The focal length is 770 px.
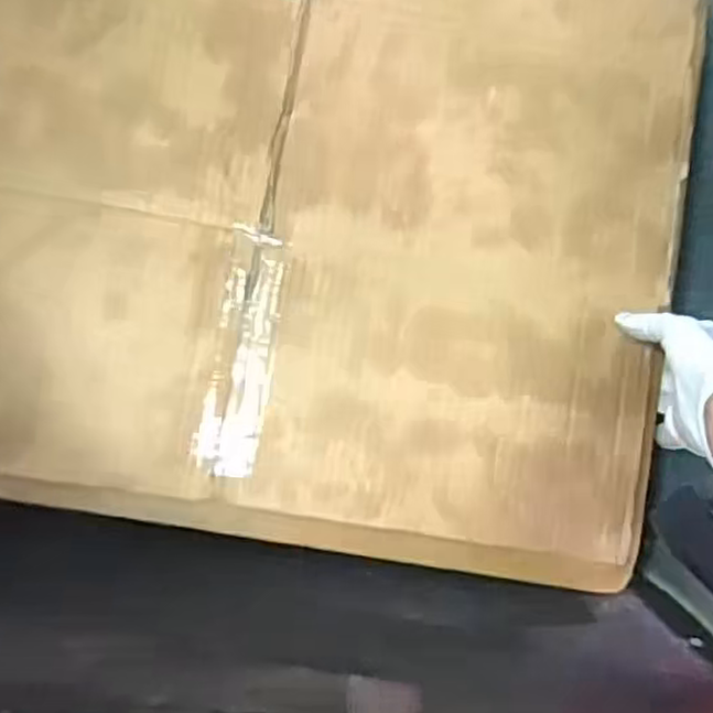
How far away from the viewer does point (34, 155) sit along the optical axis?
0.58 metres

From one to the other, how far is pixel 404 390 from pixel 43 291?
0.27 meters

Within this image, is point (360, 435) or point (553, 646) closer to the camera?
point (553, 646)

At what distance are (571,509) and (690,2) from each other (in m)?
0.42

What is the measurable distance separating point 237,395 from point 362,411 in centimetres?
9.2

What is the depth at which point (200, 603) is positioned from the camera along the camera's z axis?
20.67 inches

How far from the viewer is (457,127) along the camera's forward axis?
595 millimetres

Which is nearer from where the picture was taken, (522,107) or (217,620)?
(217,620)

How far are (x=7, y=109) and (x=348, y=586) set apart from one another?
0.42 m

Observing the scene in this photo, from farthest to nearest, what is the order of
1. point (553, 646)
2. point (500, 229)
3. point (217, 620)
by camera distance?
1. point (500, 229)
2. point (217, 620)
3. point (553, 646)

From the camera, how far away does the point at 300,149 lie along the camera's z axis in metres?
0.59

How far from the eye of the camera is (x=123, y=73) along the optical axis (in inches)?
23.29

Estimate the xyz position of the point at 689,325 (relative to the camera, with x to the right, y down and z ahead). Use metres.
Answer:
(0.215, -0.020, 0.481)

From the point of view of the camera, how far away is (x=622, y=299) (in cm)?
57.3

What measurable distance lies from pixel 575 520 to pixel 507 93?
0.33 metres

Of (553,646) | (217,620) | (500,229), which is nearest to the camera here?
(553,646)

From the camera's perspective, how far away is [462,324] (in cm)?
58.0

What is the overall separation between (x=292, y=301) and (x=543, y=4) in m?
0.31

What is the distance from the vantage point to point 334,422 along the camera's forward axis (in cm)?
57.2

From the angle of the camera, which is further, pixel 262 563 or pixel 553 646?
pixel 262 563

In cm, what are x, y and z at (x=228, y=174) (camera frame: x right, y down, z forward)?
(-9.4, -13.6, 58.8)

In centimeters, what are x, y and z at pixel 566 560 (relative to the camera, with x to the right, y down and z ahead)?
(15.5, 14.9, 55.7)

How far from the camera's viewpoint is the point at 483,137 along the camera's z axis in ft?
1.95
